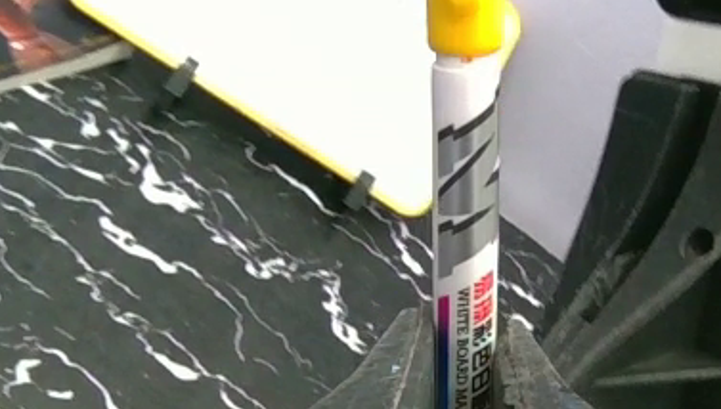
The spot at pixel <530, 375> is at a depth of 11 cm.
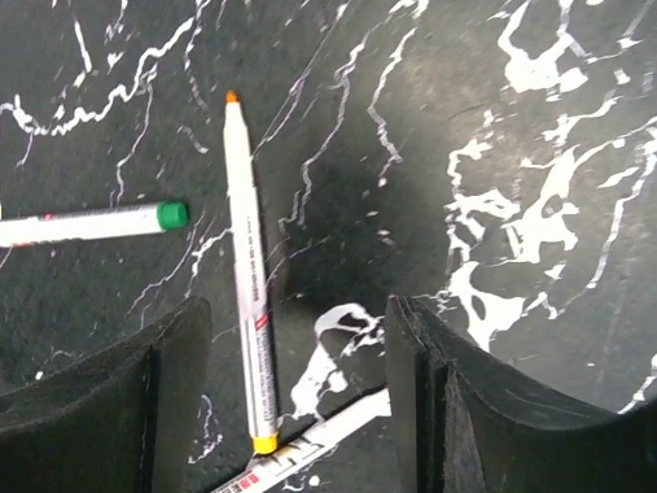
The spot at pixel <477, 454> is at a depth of 7 cm.
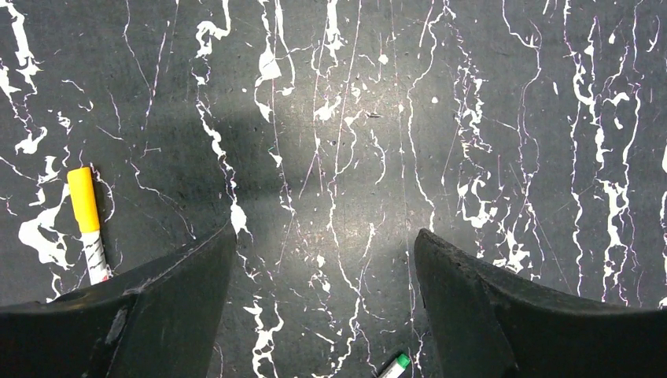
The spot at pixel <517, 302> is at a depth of 7 cm.
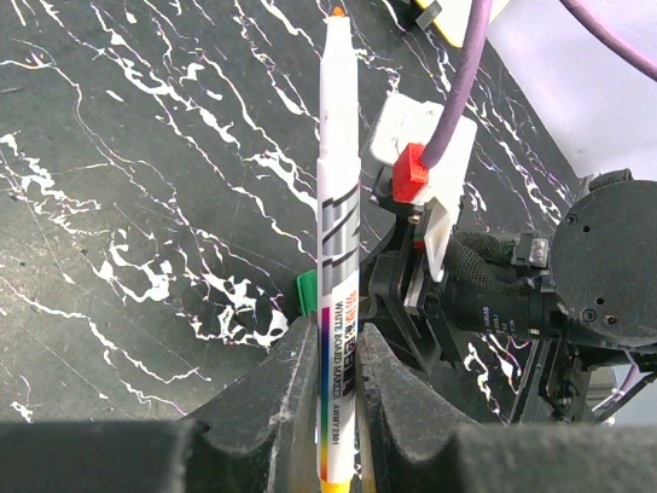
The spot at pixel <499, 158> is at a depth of 58 cm.
